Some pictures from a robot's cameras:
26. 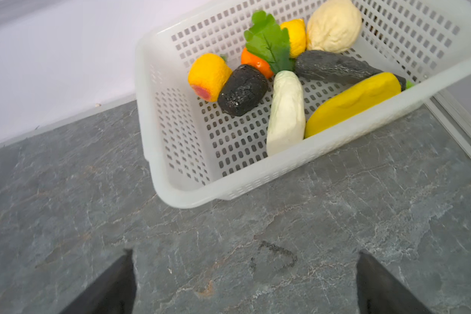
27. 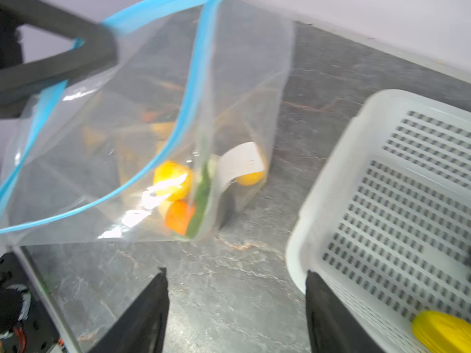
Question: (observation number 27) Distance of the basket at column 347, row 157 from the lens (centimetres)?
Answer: around 27.8 cm

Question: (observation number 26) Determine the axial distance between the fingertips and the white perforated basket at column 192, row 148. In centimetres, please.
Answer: around 21.0 cm

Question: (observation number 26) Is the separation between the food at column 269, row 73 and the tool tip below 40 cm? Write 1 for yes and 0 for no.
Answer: 1

